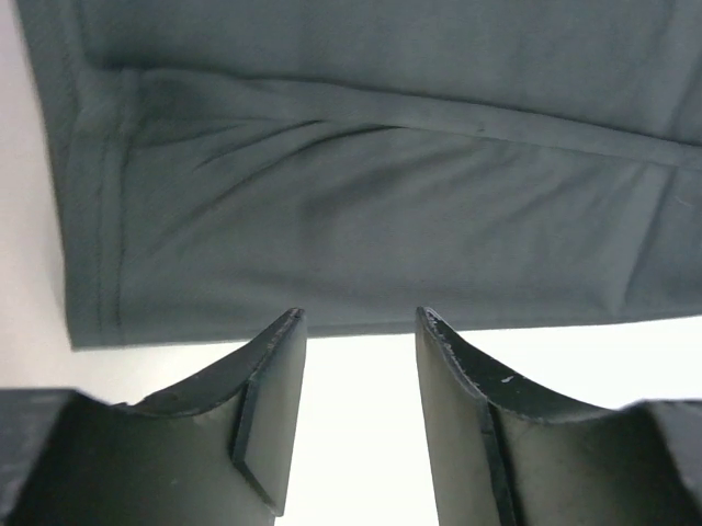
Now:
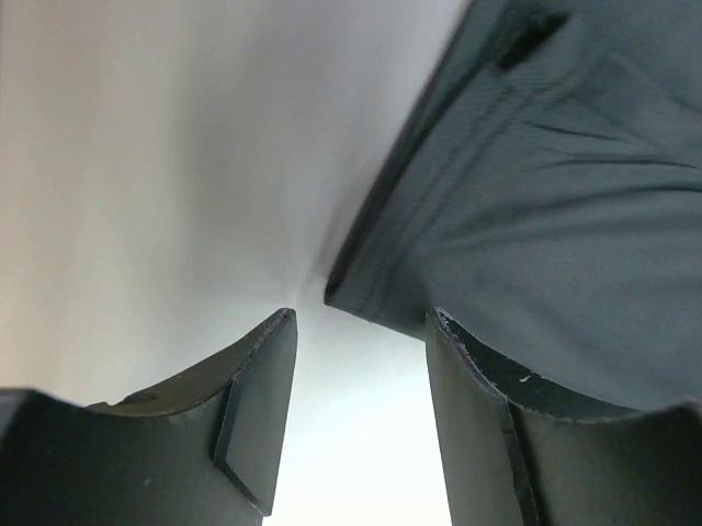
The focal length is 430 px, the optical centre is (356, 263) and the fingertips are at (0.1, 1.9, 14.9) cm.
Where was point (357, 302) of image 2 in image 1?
[94, 336]
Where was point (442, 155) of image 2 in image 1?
[91, 199]
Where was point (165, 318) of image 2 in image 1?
out of view
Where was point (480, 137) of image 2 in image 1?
[113, 173]
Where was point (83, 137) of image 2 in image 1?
out of view
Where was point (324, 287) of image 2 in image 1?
[66, 335]
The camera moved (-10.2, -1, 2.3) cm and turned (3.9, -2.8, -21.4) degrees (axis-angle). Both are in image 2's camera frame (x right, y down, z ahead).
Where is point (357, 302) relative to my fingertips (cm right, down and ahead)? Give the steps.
In image 1: (94, 336)
Lens distortion: small
Without the rotation = (94, 336) rotated by (-3.9, 2.8, 21.4) degrees = (107, 268)
Disparity in x = 107 - 357 = -250 px
Pixels from centre = 107 - 356 = -249 px
Depth = (focal length * move right - pixels from centre * move ahead) / disparity = (430 * (-10.2) - (-249) * 2.3) / (-250) = (-4386 - (-572.7)) / (-250) = -3813.3 / (-250) = 15.3 cm
Right of the camera = (x - centre x) * depth / focal length = (357 - 356) * 15.3 / 430 = 0.0 cm
Down from the camera = (y - centre y) * depth / focal length = (302 - 263) * 15.3 / 430 = 1.4 cm
Offset = (right, down, depth) - fingertips = (0.0, 1.4, 15.3) - (0.1, 1.9, 14.9) = (-0.1, -0.5, 0.4) cm
Between the fingers? maybe
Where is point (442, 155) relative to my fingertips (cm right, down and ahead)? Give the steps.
In image 1: (91, 199)
Lens distortion: small
Without the rotation = (91, 199) rotated by (-3.9, 2.8, 21.4) degrees = (157, 145)
Disparity in x = 157 - 442 = -285 px
Pixels from centre = 157 - 356 = -199 px
Depth = (focal length * move right - pixels from centre * move ahead) / disparity = (430 * (-10.2) - (-199) * 2.3) / (-285) = (-4386 - (-457.7)) / (-285) = -3928.3 / (-285) = 13.8 cm
Right of the camera = (x - centre x) * depth / focal length = (442 - 356) * 13.8 / 430 = 2.8 cm
Down from the camera = (y - centre y) * depth / focal length = (155 - 263) * 13.8 / 430 = -3.5 cm
Offset = (right, down, depth) - fingertips = (2.8, -3.5, 13.8) - (0.1, 1.9, 14.9) = (2.7, -5.4, -1.1) cm
Between the fingers? no
